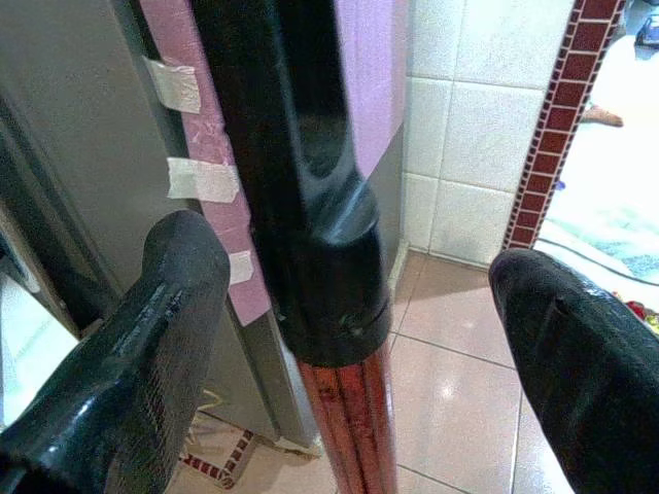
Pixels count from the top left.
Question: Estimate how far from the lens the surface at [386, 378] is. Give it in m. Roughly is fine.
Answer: It's 0.11 m away.

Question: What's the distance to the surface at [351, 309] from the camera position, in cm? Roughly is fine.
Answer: That's 9 cm.

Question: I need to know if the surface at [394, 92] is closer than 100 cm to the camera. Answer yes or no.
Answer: Yes.

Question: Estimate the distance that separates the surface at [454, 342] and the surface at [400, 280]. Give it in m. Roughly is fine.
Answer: Best guess: 0.21 m.

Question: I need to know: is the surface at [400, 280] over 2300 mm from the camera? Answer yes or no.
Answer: No.

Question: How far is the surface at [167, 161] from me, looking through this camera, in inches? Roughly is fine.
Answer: Close to 14 in.

